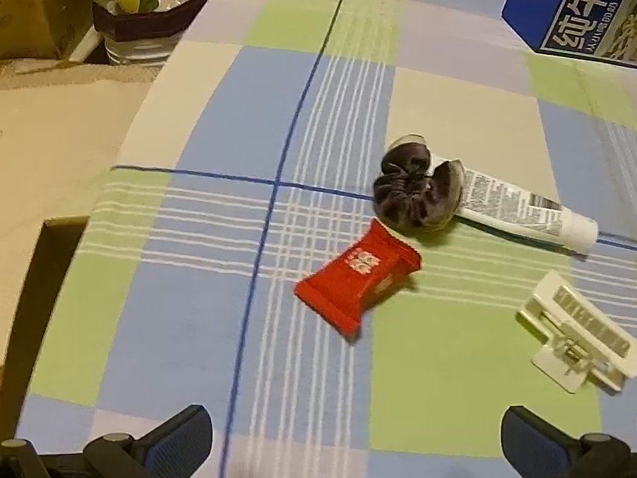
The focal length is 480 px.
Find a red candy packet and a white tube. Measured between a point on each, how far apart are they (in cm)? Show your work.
Red candy packet: at (377, 264), depth ≈ 26.3 cm
White tube: at (496, 204), depth ≈ 32.3 cm
Gap across the image ≈ 10.0 cm
Depth gap = 32.3 − 26.3 = 6.0 cm
Straight-line distance = √(gap across the image² + depth gap²) = √(10.0² + 6.0²) = 11.7 cm
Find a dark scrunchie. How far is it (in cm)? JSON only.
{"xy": [412, 199], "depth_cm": 29.2}
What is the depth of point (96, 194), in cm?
61.8
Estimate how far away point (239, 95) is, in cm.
35.5
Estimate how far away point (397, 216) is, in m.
0.302
